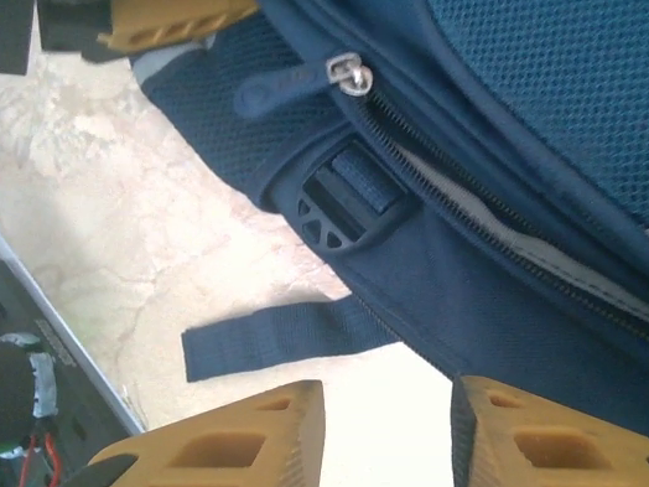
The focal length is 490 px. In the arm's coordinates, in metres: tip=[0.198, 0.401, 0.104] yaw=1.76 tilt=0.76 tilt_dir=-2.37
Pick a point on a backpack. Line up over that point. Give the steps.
Backpack: at (576, 92)
Going straight down, the gripper lands at: (510, 362)
Offset right in the picture ≈ 0.035 m
Offset up in the picture ≈ 0.061 m
Picture right, in the arm's axes = (cos(yaw), sin(yaw)) = (cos(1.76), sin(1.76)) = (-0.188, 0.982)
Picture up, in the arm's axes = (-sin(yaw), cos(yaw)) = (-0.982, -0.188)
Move = offset right · picture right + offset up · picture up = 0.035 · (-0.188, 0.982) + 0.061 · (-0.982, -0.188) = (-0.066, 0.023) m
Goal = tip + move = (0.198, 0.401) + (-0.066, 0.023) = (0.132, 0.424) m
Distance to move = √((-0.066)² + 0.023²) = 0.070 m
Lined up before moving (within 0.02 m)? 0.070 ≥ 0.02, so no
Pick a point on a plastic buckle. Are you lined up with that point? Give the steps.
Plastic buckle: at (346, 192)
Going straight down, the gripper lands at: (510, 362)
Offset right in the picture ≈ -0.031 m
Offset up in the picture ≈ 0.052 m
Picture right, in the arm's axes = (cos(yaw), sin(yaw)) = (cos(1.76), sin(1.76)) = (-0.188, 0.982)
Picture up, in the arm's axes = (-sin(yaw), cos(yaw)) = (-0.982, -0.188)
Move = offset right · picture right + offset up · picture up = -0.031 · (-0.188, 0.982) + 0.052 · (-0.982, -0.188) = (-0.045, -0.040) m
Goal = tip + move = (0.198, 0.401) + (-0.045, -0.040) = (0.153, 0.361) m
Distance to move = √((-0.045)² + (-0.040)²) = 0.060 m
Lined up (within 0.02 m)? 0.060 ≥ 0.02, so no
